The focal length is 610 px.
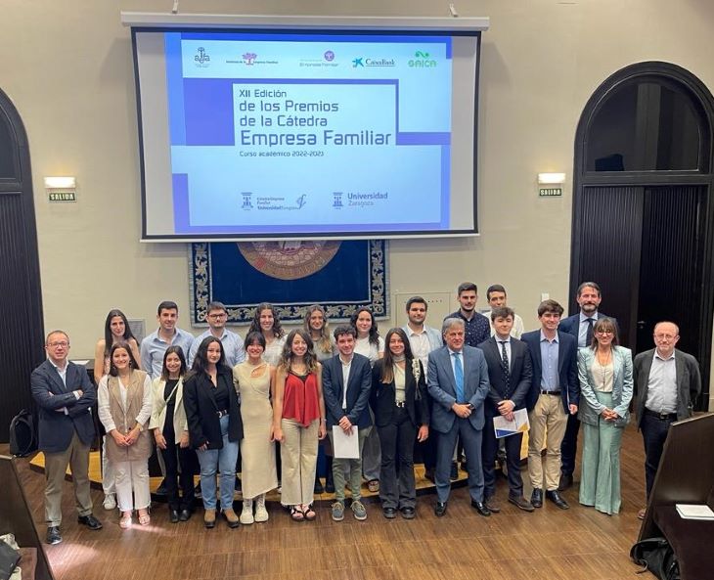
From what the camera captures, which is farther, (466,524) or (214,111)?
(214,111)

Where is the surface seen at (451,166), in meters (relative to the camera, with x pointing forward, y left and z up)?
(6.60, -1.02, 1.33)

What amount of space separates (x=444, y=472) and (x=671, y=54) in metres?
5.34

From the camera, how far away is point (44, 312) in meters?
6.36

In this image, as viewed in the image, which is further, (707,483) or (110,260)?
(110,260)

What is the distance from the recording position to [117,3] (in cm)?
609

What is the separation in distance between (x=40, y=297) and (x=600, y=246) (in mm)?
6170

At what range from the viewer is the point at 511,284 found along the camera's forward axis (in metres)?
6.97

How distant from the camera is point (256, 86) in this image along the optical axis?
6234mm

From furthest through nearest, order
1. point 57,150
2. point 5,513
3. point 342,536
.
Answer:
point 57,150, point 342,536, point 5,513

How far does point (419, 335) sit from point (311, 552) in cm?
187

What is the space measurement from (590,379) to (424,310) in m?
1.39

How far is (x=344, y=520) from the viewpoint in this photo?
4.71 metres

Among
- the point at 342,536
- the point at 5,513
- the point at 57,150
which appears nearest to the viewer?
the point at 5,513

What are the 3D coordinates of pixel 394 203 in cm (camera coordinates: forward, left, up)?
(658, -41, 93)

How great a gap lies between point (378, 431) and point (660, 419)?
82.8 inches

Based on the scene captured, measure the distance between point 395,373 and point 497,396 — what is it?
827mm

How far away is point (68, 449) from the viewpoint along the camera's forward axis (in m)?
4.51

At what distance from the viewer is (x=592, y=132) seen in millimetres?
6902

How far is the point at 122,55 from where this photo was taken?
6.15 meters

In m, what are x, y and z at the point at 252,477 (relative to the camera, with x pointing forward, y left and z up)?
(4.67, 0.80, -1.44)

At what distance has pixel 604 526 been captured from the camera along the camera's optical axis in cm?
458
